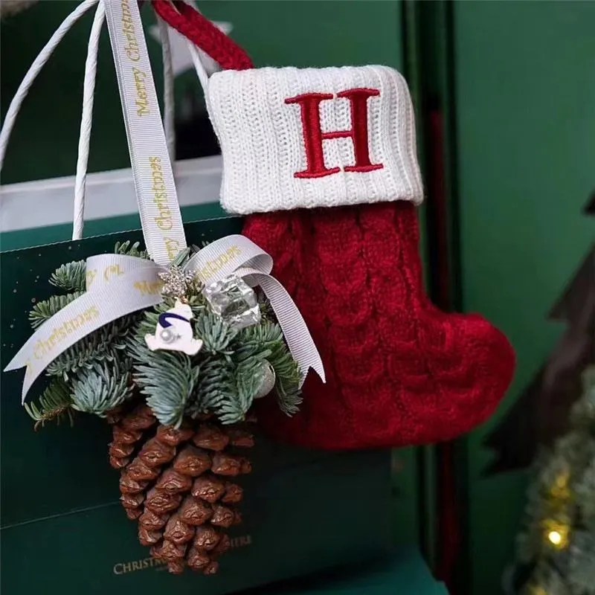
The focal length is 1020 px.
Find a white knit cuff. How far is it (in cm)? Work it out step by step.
Pixel: (314, 137)
Opposite edges: (216, 132), (415, 142)
Span in the image = sqrt((415 - 216)^2 + (142 - 132)^2) = 199 px
True span: about 10.2 cm
Distance from the camera = focal length * true span / span in the image = 1020 * 10.2 / 199 = 52.3 cm
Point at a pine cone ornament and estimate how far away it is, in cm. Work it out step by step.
Pixel: (181, 484)
Opposite edges: (143, 404), (210, 573)
Span in the image = sqrt((210 - 143)^2 + (573 - 404)^2) = 182 px
True span: about 8.4 cm
Distance from the camera = focal length * true span / span in the image = 1020 * 8.4 / 182 = 47.1 cm
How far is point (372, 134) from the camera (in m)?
0.53
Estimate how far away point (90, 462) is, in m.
0.53
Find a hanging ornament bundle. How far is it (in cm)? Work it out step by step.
Pixel: (171, 399)
Opposite edges: (135, 244), (213, 571)
Span in the image = sqrt((213 - 135)^2 + (571 - 244)^2) = 336 px
True span: about 15.5 cm
Distance from the camera = focal length * true span / span in the image = 1020 * 15.5 / 336 = 47.1 cm
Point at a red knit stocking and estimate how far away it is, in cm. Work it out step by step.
Pixel: (378, 334)
Opposite edges: (300, 211), (445, 439)
Span in the image = sqrt((445 - 300)^2 + (439 - 211)^2) = 270 px
True span: about 14.7 cm
Distance from the camera = focal length * true span / span in the image = 1020 * 14.7 / 270 = 55.5 cm
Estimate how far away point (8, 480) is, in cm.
51.4
